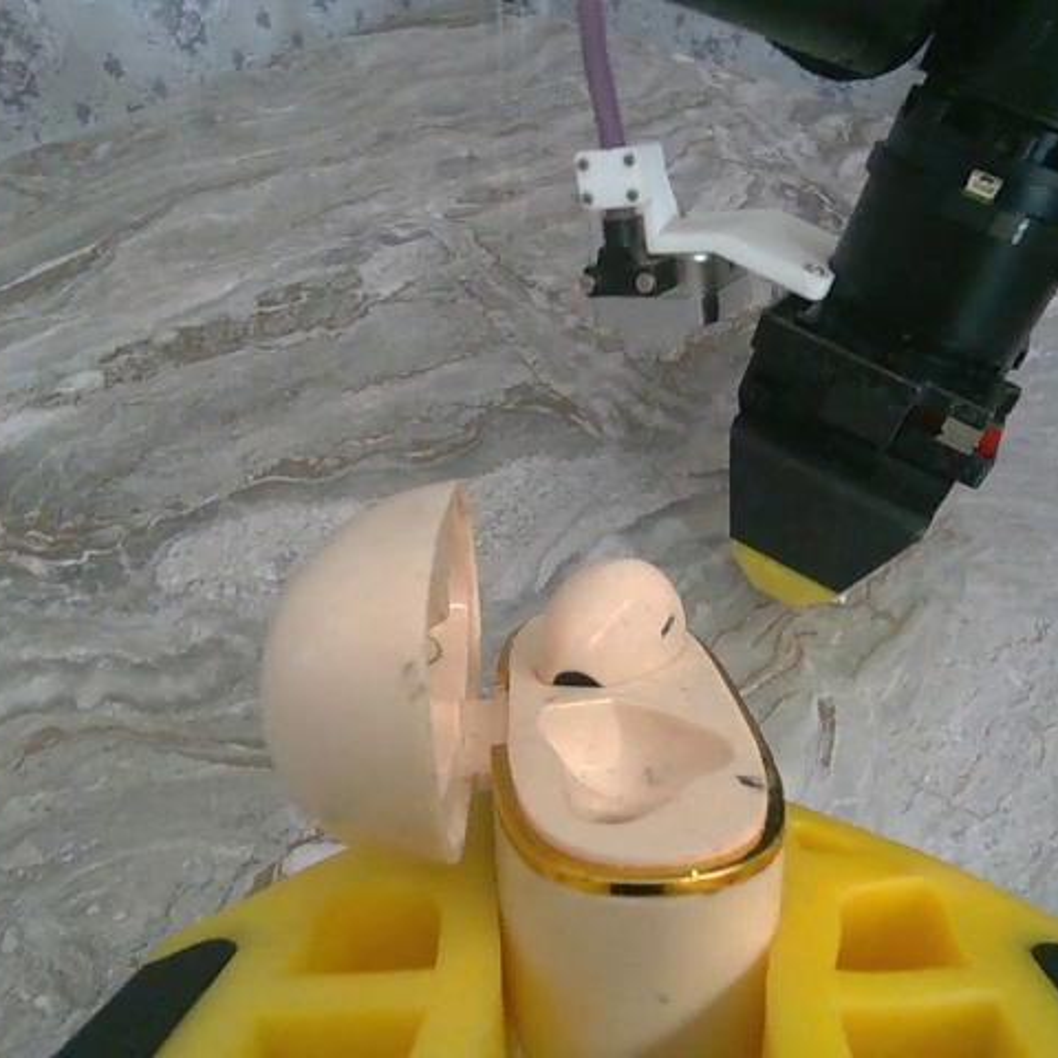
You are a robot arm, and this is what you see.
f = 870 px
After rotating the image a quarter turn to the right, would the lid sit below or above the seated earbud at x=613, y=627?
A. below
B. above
B
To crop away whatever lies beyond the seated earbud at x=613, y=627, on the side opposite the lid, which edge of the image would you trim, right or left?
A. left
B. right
B
